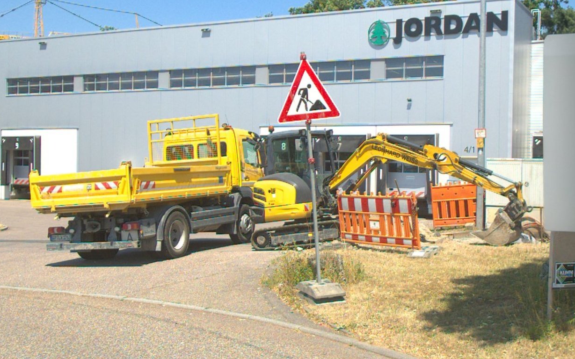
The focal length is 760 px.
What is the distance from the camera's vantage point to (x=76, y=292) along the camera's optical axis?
12215mm

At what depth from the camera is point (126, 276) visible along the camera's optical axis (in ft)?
44.6

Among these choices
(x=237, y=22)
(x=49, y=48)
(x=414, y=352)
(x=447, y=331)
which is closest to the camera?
(x=414, y=352)

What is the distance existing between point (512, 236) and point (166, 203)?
7.46 meters

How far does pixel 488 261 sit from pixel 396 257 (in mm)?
1730

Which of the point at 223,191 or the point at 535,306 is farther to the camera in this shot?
the point at 223,191

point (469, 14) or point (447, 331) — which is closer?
point (447, 331)

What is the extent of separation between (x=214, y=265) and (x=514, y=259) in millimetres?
5385

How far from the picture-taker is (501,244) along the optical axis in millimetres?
13426

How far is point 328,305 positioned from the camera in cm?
906

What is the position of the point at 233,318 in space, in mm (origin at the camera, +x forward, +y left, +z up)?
(9231, 662, -1612)

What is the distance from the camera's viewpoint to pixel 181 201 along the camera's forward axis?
17218 mm

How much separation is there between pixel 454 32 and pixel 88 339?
1412 inches

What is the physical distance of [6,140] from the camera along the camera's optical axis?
183 ft

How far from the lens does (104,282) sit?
42.8ft

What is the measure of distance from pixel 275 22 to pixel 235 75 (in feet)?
13.4

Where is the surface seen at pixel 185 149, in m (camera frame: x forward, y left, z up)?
(18.63, 2.51, 0.70)

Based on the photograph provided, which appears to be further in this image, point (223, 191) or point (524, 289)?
point (223, 191)

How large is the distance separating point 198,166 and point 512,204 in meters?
6.77

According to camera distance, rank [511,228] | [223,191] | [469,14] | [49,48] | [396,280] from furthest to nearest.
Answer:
1. [49,48]
2. [469,14]
3. [223,191]
4. [511,228]
5. [396,280]

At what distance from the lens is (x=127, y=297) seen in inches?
445

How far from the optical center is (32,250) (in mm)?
19727

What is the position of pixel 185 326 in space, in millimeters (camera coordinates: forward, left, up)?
(8629, 1168, -1599)
